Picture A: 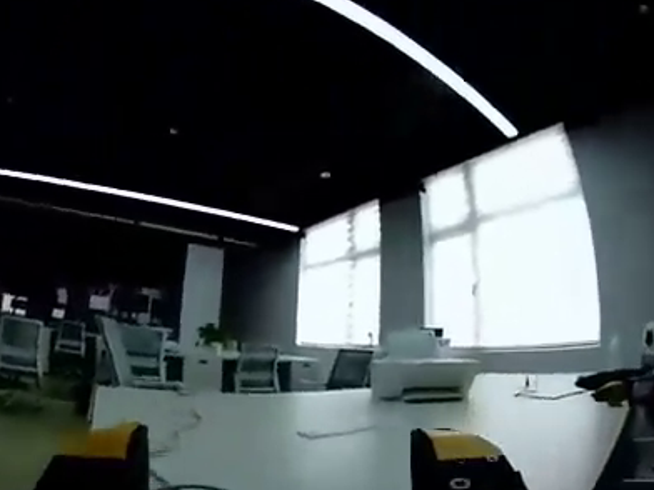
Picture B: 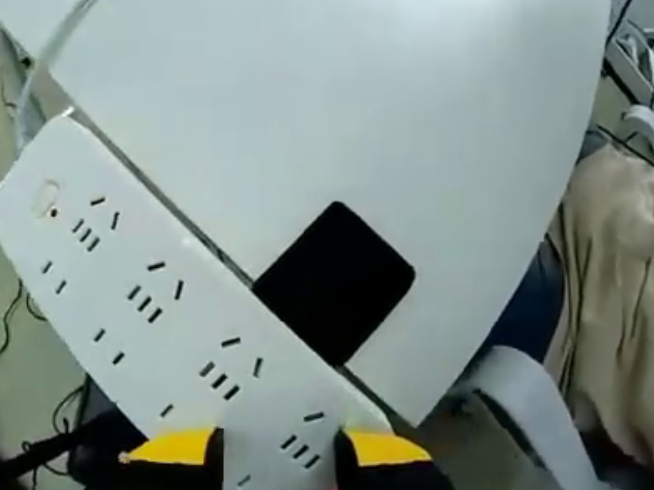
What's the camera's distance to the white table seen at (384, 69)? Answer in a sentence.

The camera sees the white table seen at (384, 69) at a depth of 0.6 ft.

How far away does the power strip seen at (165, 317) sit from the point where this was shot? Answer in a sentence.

The camera sees the power strip seen at (165, 317) at a depth of 0.4 ft.

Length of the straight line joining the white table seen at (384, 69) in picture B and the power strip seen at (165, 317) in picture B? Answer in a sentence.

From the white table seen at (384, 69) in picture B to the power strip seen at (165, 317) in picture B it is 0.6 ft.

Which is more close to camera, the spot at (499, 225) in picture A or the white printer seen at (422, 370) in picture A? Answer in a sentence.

Weighing the spot at (499, 225) in picture A against the white printer seen at (422, 370) in picture A for camera distance, the nearer is the white printer seen at (422, 370) in picture A.

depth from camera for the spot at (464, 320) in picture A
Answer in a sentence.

From the lens, the spot at (464, 320) in picture A is about 9.8 ft away.

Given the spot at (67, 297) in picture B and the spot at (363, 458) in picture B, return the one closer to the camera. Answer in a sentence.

Checking the spot at (67, 297) in picture B against the spot at (363, 458) in picture B, the one with less depth is the spot at (363, 458) in picture B.

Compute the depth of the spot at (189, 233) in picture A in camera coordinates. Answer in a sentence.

The distance from the camera to the spot at (189, 233) in picture A comes out to 18.4 ft.

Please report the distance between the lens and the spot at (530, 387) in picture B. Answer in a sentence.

Along the camera's viewing axis, the spot at (530, 387) in picture B is 0.8 ft out.

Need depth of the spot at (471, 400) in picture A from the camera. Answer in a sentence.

The distance between the lens and the spot at (471, 400) in picture A is 3.8 ft.

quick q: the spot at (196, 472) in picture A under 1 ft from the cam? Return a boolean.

false

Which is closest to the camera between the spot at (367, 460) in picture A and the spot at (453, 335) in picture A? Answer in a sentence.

Between the spot at (367, 460) in picture A and the spot at (453, 335) in picture A, the one that comes first in depth is the spot at (367, 460) in picture A.

